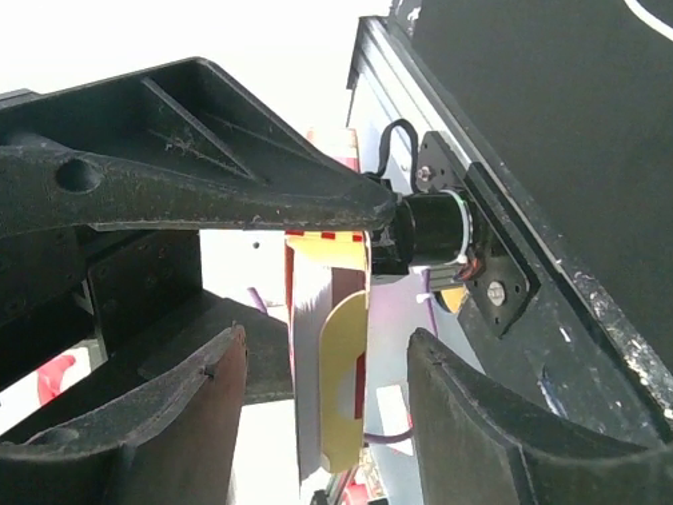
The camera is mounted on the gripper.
[request] Which object, pixel (442,476) or pixel (242,306), has more distance to the camera?
[reply] That would be pixel (242,306).
[request] Which object, pixel (528,185) or pixel (104,214), has more distance to the camera?
[reply] That would be pixel (528,185).
[request] Which object, pixel (554,327) or pixel (656,445), has more distance to the camera?
[reply] That would be pixel (554,327).
[request] How far does pixel (578,175) lie from the point of view of this shot, in centimetres?
[reply] That's 33.1cm.
[request] Between pixel (528,185) and pixel (442,476), how far is it, in centimetres?
[reply] Just about 31.5cm.
